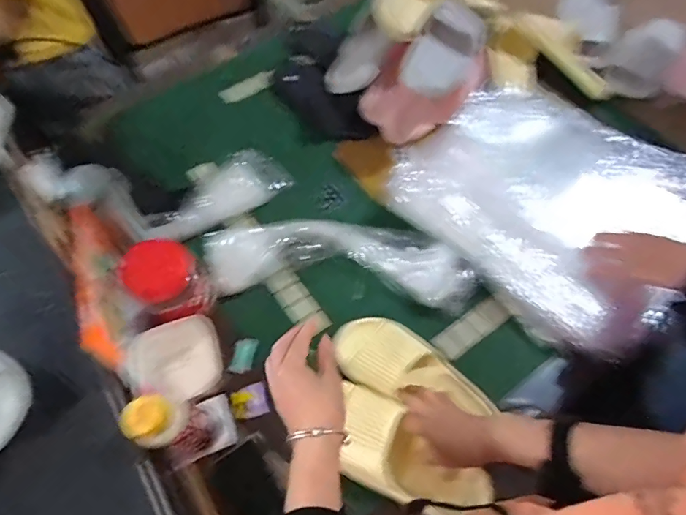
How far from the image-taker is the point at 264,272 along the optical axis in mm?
718

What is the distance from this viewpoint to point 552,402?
0.622m

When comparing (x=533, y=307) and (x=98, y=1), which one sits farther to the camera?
(x=98, y=1)

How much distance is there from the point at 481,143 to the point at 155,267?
564mm

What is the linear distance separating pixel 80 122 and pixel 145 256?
522 mm

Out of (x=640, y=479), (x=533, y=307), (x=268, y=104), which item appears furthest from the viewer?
(x=268, y=104)

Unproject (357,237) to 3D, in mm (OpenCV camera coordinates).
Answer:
(23, -32, 706)

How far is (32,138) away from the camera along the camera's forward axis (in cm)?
87.6

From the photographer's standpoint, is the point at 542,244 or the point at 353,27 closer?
the point at 542,244

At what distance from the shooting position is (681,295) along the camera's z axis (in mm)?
563

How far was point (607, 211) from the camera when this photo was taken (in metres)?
0.721

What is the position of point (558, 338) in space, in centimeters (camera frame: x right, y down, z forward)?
(31.2, 11.7, 64.4)

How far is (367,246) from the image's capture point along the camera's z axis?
0.701 m

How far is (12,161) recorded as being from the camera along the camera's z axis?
710 mm

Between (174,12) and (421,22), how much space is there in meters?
0.882

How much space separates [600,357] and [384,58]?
0.573m

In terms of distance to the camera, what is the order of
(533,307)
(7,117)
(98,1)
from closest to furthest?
(533,307), (7,117), (98,1)

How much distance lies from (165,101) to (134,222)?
1.522ft

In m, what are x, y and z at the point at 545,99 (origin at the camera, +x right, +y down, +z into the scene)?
(0.385, -0.300, 0.846)

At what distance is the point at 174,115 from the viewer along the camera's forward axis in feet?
3.206

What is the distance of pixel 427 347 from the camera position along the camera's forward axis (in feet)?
2.047

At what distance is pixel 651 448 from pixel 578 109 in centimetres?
68.8
